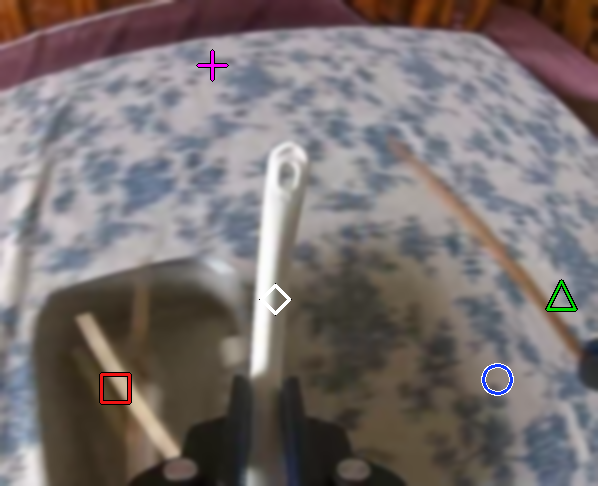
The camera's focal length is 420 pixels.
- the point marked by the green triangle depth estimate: 0.303 m
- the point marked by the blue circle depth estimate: 0.255 m
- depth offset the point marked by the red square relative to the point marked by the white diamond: 0.091 m
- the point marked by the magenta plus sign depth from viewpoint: 0.480 m
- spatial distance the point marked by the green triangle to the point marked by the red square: 0.353 m
